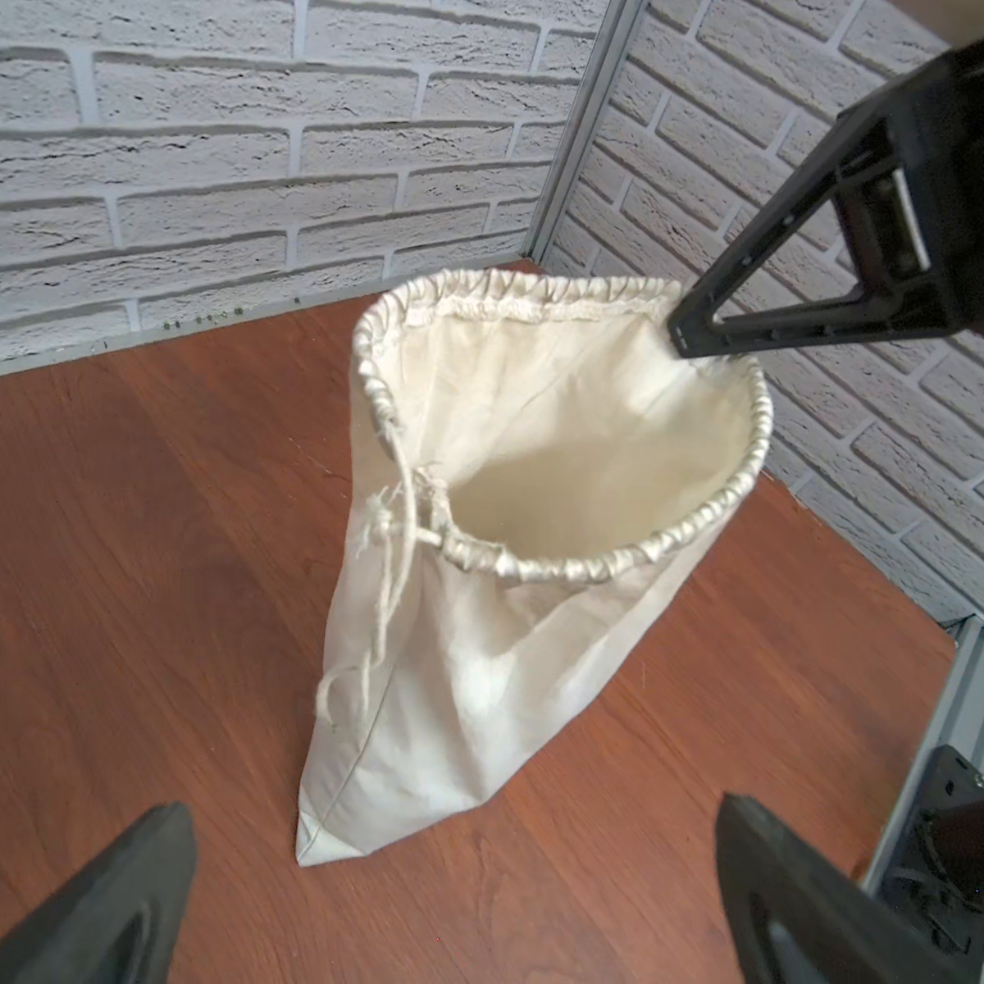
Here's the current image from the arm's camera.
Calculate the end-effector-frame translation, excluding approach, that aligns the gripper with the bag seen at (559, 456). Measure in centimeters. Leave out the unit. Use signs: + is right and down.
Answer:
[+4.3, -0.2]
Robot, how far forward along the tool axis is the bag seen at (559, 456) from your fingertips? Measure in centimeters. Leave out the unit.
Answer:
15.2
